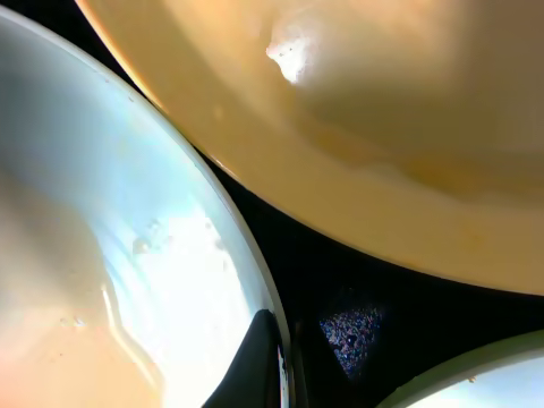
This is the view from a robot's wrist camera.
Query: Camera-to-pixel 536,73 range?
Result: 7 centimetres
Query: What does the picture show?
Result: It is a close-up of round, glossy dishes on a dark surface, with the dark tips of a gripper at the bottom edge.
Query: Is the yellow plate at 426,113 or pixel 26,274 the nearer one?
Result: The yellow plate at 426,113
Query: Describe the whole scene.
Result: A glossy yellow-orange dish fills the upper right, and a white dish with a beige or orange patch inside is on the left. Part of another pale, rounded dish shows at the lower right, with a dark surface visible between them. The dark tips of a gripper reach in from the bottom, at the rim of the left dish.
